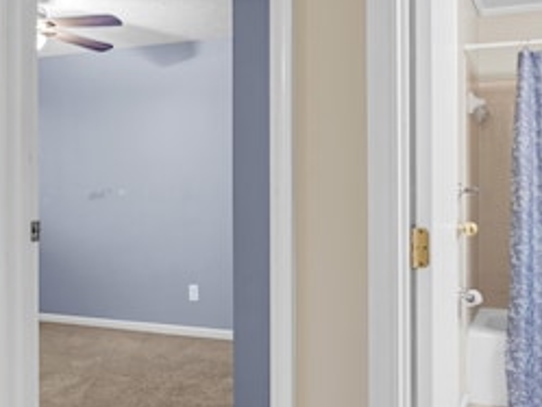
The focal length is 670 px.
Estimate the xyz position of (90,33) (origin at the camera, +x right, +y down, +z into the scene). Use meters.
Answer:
(-1.40, -1.33, 5.23)

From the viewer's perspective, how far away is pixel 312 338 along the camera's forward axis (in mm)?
1399

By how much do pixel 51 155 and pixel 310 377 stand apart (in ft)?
16.4

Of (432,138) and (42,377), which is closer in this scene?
(432,138)

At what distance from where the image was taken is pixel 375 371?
4.29 ft

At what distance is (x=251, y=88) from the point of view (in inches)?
110

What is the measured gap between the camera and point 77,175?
19.1 ft

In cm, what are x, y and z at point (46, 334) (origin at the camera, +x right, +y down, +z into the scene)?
(-182, 106, 552)

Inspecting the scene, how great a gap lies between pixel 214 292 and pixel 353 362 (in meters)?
4.08

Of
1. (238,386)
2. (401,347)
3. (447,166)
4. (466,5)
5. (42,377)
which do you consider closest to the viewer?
(401,347)

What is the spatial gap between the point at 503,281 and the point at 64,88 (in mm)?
3960

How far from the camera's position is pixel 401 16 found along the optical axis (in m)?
1.31

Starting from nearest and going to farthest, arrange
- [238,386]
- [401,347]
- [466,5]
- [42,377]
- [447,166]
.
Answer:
[401,347] < [447,166] < [238,386] < [466,5] < [42,377]

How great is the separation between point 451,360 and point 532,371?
5.90 feet

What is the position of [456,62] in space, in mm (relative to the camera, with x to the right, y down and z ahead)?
(555, -423, 1973)

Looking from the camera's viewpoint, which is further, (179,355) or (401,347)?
(179,355)

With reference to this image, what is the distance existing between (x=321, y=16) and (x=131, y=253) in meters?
4.53

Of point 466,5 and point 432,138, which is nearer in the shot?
point 432,138

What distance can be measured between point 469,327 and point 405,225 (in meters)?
2.60

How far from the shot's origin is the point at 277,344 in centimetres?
140

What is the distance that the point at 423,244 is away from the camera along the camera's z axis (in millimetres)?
1375

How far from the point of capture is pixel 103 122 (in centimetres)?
571

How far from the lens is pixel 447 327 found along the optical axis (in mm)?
1718
